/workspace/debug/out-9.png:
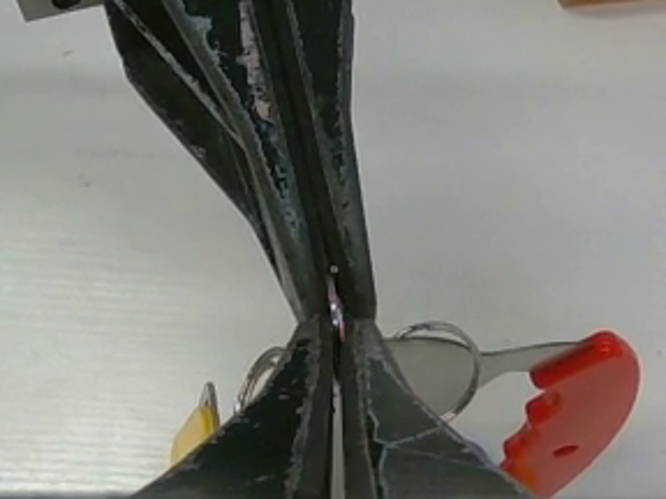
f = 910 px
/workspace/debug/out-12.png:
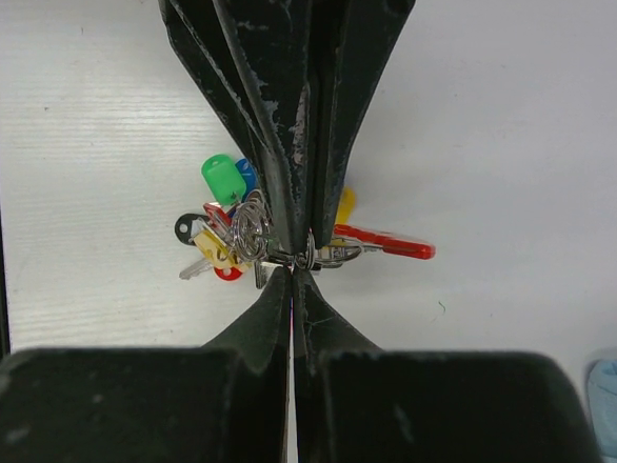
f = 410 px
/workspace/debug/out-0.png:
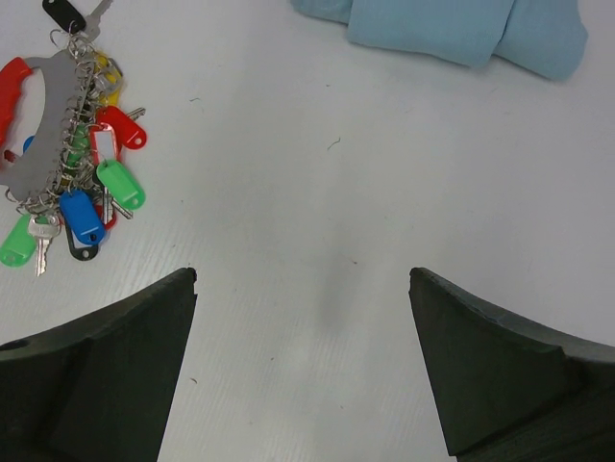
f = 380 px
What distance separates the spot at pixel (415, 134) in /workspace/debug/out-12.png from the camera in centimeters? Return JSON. {"answer_cm": 30.6}
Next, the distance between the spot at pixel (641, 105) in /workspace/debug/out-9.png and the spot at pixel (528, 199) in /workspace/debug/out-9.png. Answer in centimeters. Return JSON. {"answer_cm": 7.7}
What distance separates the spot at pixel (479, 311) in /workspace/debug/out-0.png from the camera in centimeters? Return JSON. {"answer_cm": 9.9}
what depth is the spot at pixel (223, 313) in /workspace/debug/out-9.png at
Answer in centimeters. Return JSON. {"answer_cm": 34.2}
